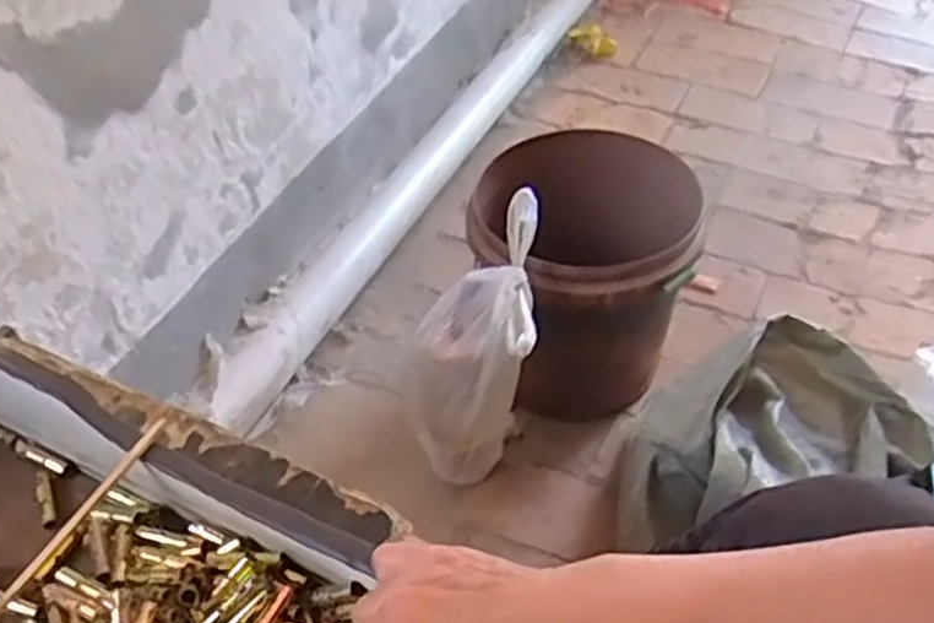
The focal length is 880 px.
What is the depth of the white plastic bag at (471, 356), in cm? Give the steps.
Edge pixels: (520, 188), (452, 484)
True size ≈ 32.9 cm
Size in pixels = √((520 − 452)² + (484 − 188)²) = 304 px
Depth = focal length × true size / size in pixels = 880 × 32.9 / 304 = 95.2 cm
